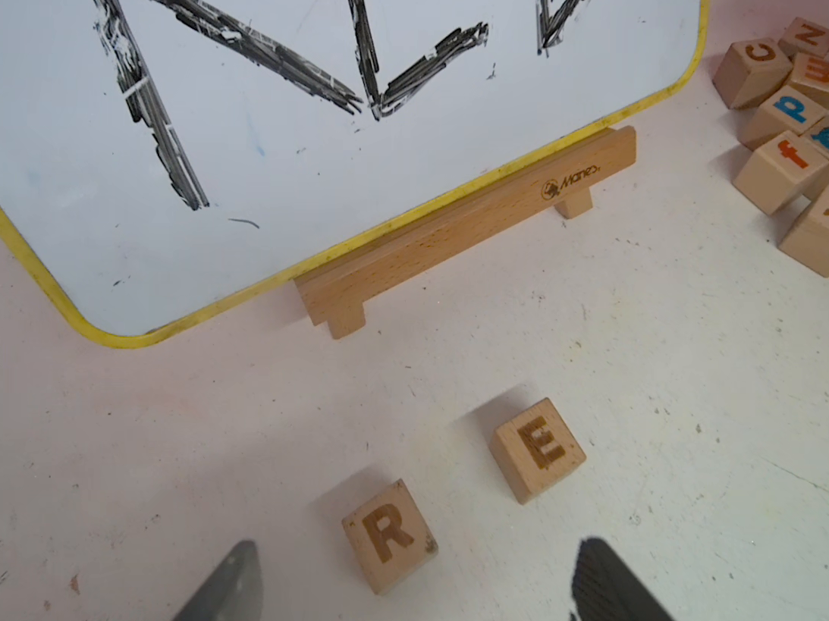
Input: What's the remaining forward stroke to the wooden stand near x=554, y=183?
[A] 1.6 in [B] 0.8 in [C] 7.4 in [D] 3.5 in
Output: [C] 7.4 in
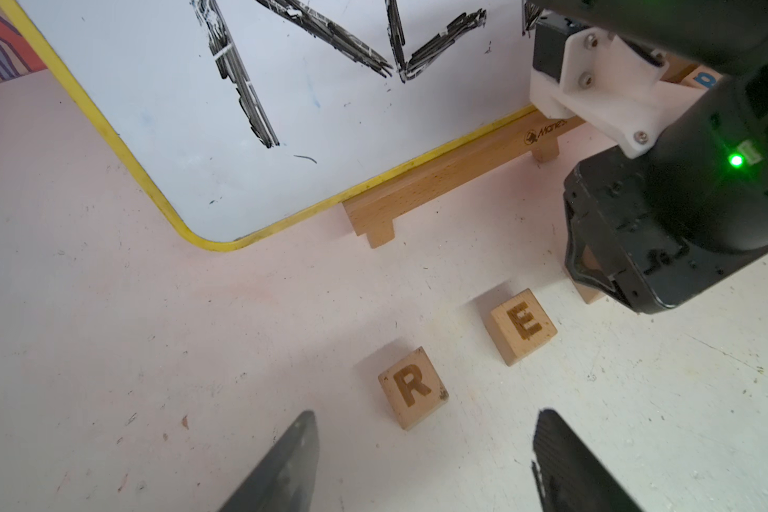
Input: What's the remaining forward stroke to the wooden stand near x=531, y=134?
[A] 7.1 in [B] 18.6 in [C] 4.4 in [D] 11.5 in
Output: [A] 7.1 in
